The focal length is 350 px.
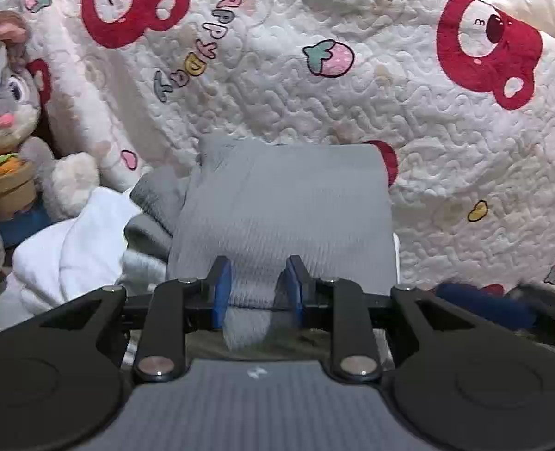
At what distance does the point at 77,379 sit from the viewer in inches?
2.11

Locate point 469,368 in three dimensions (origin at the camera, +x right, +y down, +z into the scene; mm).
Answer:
(41, 31, 60)

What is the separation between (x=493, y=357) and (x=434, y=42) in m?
0.507

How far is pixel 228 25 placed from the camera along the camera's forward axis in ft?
1.460

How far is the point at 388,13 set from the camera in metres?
0.420

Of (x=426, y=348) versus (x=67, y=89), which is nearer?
(x=426, y=348)

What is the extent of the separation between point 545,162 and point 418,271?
1.008 ft

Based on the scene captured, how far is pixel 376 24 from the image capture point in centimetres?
43.0

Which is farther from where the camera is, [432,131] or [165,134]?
[165,134]

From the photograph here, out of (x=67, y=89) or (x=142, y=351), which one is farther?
(x=67, y=89)

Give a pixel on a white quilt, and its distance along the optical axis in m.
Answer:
[297, 83], 0.467 m

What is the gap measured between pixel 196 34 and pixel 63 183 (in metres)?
0.312

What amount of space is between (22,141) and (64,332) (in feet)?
1.727

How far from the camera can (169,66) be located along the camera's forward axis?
0.483 meters

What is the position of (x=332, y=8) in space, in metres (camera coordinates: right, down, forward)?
(0.087, -0.314, 0.428)

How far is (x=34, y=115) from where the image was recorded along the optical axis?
44.2 cm

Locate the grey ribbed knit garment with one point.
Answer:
(283, 209)

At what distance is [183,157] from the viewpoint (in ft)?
1.801

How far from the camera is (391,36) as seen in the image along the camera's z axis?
1.427 ft
